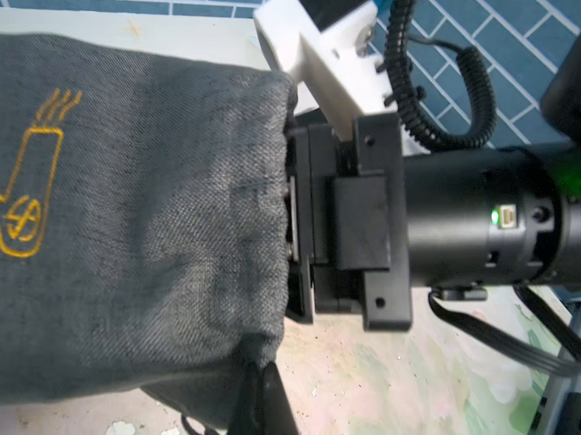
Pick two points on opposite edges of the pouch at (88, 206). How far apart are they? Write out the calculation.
Physical size ≈ 13.5 cm
Edges: (80, 395), (96, 45)
Size in pixels = √((96 - 80)² + (395 - 45)²) = 350 px
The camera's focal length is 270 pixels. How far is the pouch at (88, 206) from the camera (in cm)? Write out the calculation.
Depth = focal length × physical size / size in pixels = 270 × 13.5 / 350 = 10.4 cm
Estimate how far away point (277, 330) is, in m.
0.09
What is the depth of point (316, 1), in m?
0.11
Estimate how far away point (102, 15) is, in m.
0.37
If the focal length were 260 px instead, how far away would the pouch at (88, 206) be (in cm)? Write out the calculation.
Depth = focal length × physical size / size in pixels = 260 × 13.5 / 350 = 10.0 cm
